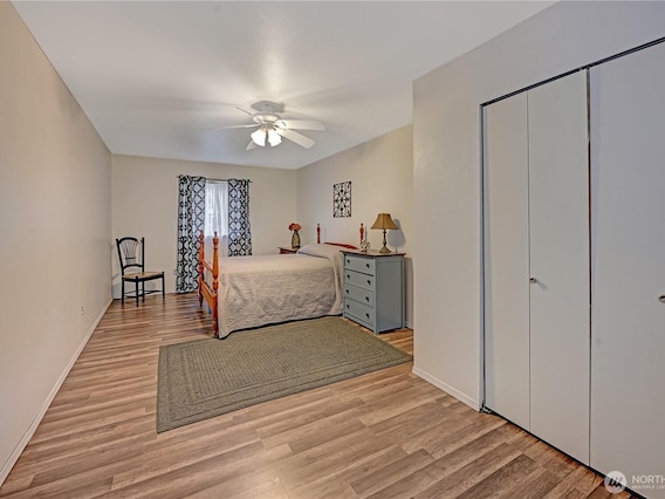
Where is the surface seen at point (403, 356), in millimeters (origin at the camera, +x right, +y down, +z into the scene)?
(647, 977, 3022)

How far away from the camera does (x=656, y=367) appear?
4.61ft

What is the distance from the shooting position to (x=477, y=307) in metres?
2.17

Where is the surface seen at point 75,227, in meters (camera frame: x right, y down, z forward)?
(-2.31, -0.19, 3.03)

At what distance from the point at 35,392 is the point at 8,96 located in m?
1.66

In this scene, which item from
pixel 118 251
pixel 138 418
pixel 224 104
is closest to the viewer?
pixel 138 418

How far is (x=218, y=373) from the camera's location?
8.92 feet

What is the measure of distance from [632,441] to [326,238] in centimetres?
472

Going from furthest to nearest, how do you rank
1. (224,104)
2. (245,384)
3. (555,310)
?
(224,104), (245,384), (555,310)

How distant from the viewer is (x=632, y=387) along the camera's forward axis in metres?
1.48

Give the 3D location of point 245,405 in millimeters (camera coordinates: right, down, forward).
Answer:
(-580, 1042, 2225)

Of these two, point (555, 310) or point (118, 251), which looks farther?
point (118, 251)

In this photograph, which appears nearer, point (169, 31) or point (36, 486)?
point (36, 486)

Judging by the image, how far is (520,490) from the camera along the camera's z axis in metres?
1.51

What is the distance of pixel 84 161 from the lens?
11.3ft

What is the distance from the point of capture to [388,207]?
4.26m

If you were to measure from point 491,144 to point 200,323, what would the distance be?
3633mm

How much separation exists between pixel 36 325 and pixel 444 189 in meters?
2.79

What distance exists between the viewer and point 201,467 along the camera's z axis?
65.5 inches

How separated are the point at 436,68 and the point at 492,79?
0.51 meters

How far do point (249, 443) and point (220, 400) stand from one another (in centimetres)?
55

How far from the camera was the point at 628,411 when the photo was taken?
1.50 meters

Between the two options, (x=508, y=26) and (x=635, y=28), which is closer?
(x=635, y=28)
